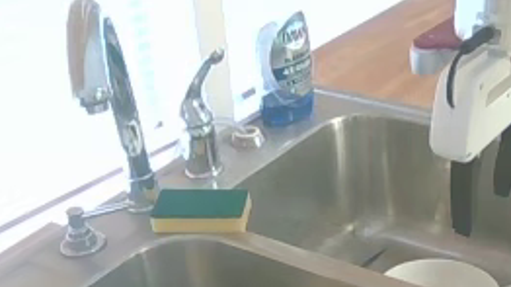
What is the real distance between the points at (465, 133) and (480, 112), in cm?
2.4
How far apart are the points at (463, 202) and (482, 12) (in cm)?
17.0
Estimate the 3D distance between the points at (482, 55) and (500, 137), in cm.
14.9
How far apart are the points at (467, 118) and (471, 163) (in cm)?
6.9
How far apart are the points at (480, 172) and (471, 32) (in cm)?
12.4
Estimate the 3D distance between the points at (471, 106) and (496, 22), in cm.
7.4
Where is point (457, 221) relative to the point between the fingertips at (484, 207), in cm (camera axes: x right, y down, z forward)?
-3.2, 1.5, -3.5
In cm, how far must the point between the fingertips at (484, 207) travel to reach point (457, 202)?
6.1
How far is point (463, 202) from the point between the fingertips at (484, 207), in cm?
6.2
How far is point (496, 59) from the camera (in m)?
0.62
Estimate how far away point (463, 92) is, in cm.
60.6
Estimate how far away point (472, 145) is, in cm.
63.2
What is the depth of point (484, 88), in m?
0.62
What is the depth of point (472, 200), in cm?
69.8
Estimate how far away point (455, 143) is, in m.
0.62
